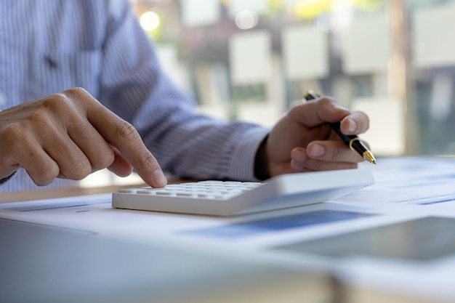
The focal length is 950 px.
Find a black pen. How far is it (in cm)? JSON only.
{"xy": [346, 137], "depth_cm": 79.8}
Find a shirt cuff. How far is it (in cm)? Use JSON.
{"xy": [246, 154], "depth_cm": 88.7}
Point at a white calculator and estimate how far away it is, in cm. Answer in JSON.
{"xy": [245, 193], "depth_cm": 55.6}
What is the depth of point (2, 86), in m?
1.019
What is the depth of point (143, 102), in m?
1.079
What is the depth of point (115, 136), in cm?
66.7
